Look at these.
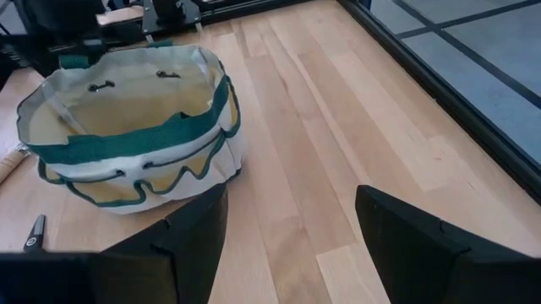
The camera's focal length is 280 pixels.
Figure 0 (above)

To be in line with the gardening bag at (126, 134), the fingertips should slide 5.2 in to the left.
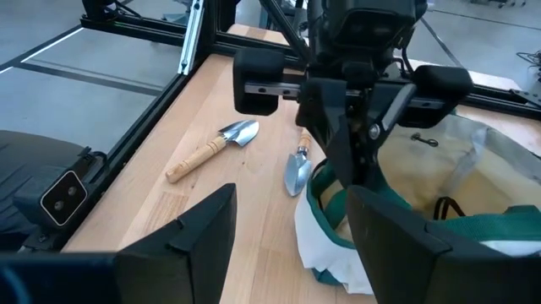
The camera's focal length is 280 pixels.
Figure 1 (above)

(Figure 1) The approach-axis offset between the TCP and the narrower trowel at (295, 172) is 9.3 in.
